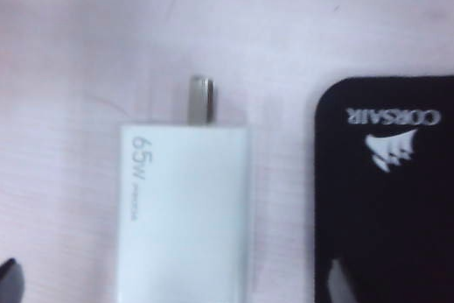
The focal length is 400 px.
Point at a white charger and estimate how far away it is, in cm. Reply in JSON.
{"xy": [184, 202], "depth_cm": 13.4}
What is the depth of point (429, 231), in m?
0.14
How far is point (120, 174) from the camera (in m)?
0.14
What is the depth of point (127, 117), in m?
0.17
